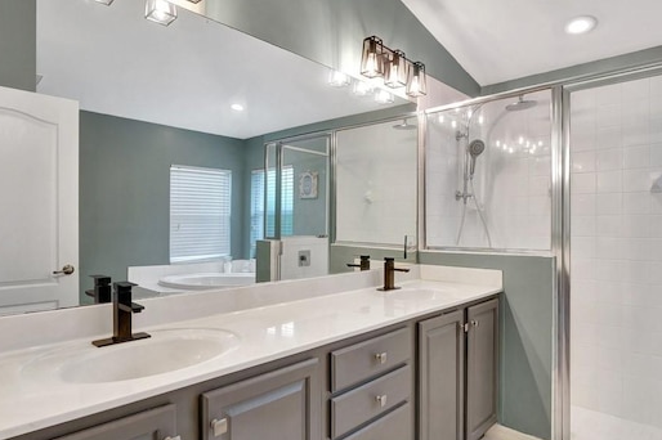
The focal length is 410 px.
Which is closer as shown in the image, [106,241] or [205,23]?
[106,241]

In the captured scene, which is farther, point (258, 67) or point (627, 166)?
point (627, 166)

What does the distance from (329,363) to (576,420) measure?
224 cm

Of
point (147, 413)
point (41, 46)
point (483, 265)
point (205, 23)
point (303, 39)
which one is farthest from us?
point (483, 265)

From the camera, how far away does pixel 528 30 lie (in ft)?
8.19

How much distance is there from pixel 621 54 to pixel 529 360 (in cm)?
197

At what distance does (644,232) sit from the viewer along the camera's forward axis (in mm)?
2676

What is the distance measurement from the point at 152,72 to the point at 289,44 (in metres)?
0.70

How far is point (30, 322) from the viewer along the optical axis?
47.4 inches

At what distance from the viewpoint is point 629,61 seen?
2.58 metres

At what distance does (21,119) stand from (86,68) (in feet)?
0.87

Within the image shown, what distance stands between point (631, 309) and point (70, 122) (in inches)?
129

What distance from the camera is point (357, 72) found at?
2337 mm

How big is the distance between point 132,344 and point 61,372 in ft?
0.71

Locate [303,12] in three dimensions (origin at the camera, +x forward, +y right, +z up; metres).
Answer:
(2.04, -0.13, 1.01)

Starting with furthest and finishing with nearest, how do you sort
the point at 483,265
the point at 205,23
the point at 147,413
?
the point at 483,265 → the point at 205,23 → the point at 147,413

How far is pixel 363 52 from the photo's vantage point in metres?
2.33

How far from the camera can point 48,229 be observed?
1265 mm

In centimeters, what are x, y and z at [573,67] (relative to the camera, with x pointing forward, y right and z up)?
(279, 162, 102)

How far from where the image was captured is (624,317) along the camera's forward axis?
2765 mm

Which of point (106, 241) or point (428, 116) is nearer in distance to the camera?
point (106, 241)

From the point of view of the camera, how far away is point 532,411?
2.26 m

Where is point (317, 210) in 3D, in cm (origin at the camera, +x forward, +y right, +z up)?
(217, -7, 5)
